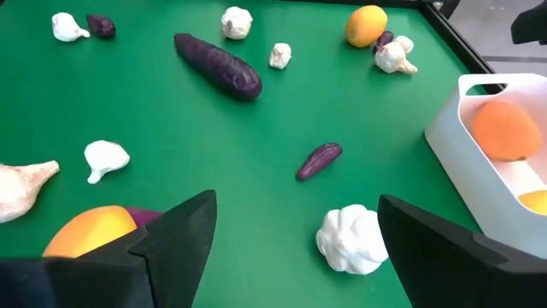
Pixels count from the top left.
**Question:** Considering only down and up in the image, which one brings the gripper closer to the orange-yellow fruit near (105, 222)?
**Answer:** Down

**Question:** what's the camera-frame offset from the orange-yellow fruit near (105, 222) to the yellow fruit near (367, 22) (left/right, up/down, forward/back)? Round it.
**Answer:** Right 26 centimeters, up 25 centimeters, forward 23 centimeters

**Question:** Where is the white garlic bulb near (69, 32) relative to the yellow fruit near (367, 22) in the image, left or right?
**Answer:** Left

**Question:** From the camera's viewpoint, does the white garlic bulb sit closer or farther than the orange-yellow fruit near (105, 222)?
**Answer:** Farther

